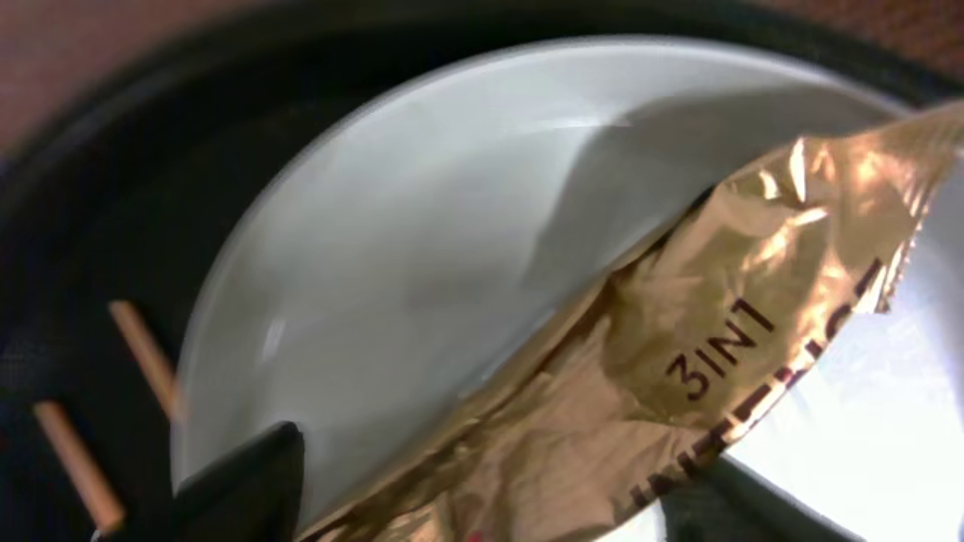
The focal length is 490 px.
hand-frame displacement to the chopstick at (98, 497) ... Left 12 centimeters, then down 5 centimeters, then forward 3 centimeters.
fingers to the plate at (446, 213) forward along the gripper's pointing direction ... 3 centimeters.
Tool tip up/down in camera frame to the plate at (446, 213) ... Up.
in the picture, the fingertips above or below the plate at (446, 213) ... Below.
